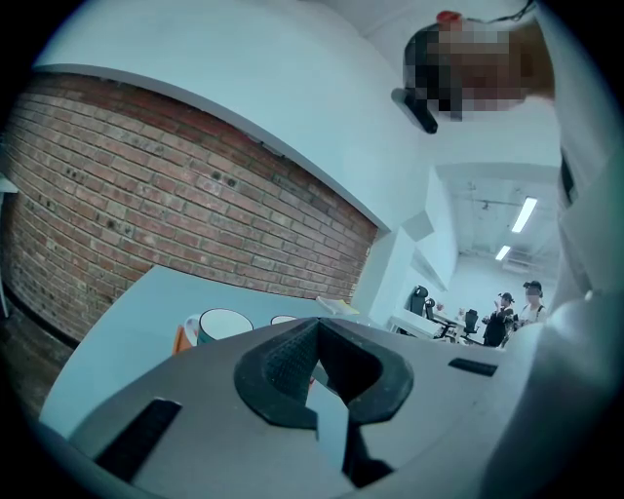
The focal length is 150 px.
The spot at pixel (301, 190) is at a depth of 73 cm.
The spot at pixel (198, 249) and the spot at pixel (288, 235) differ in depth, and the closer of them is the spot at pixel (198, 249).
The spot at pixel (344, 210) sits 92 cm from the camera.
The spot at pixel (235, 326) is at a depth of 18 cm.
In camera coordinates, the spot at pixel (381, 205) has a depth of 91 cm.
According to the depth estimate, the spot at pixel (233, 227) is 59 cm from the camera.
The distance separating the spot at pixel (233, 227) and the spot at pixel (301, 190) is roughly 38 cm.
